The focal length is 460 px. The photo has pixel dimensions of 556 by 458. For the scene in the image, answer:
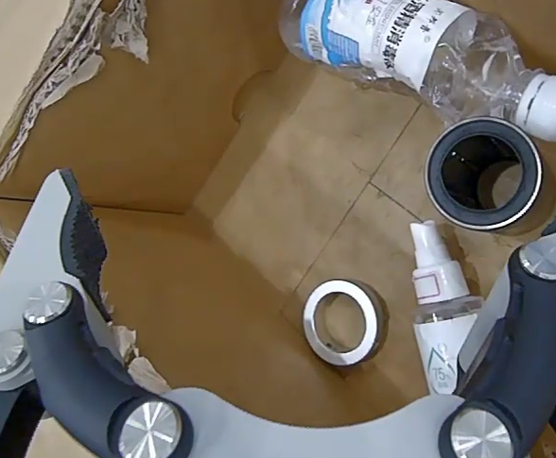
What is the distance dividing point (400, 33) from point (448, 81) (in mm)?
35

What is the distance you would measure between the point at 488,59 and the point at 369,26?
0.214 ft

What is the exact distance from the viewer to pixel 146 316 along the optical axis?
26.3 centimetres

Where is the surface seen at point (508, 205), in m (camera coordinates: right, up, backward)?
(0.097, 0.008, -0.193)

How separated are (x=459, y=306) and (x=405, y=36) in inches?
5.49

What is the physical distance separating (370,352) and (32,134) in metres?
0.225

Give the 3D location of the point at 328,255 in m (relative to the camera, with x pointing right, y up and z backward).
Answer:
(0.028, -0.019, -0.313)

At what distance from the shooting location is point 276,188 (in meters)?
0.340

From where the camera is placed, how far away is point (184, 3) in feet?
0.845

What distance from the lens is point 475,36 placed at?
0.681 ft

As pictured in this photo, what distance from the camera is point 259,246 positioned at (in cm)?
34.6

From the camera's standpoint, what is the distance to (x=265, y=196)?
0.345 m

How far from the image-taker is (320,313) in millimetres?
304

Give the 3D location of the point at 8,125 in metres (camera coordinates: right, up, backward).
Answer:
(-0.145, 0.054, -0.251)

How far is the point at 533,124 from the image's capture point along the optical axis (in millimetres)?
209

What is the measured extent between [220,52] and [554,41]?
0.680 ft

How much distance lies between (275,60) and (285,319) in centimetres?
18.6

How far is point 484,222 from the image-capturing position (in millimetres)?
195
